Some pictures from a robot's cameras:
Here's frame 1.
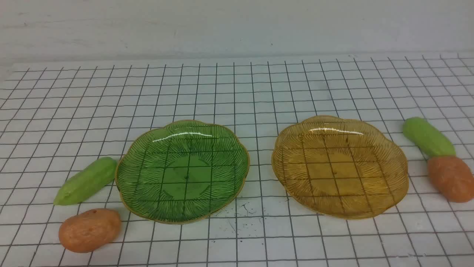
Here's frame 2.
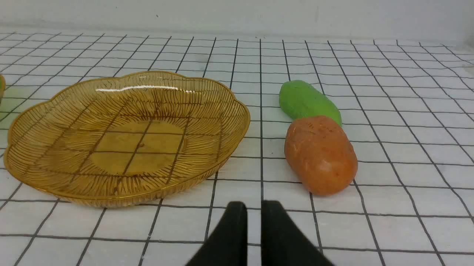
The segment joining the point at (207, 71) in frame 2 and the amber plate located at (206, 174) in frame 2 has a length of 31.2 cm.
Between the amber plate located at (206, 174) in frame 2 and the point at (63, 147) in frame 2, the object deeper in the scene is the point at (63, 147) in frame 2.
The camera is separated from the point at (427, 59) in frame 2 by 65.9 cm.
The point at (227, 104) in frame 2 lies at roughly 43.0 cm from the camera.
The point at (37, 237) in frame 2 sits 28.4 cm from the camera.
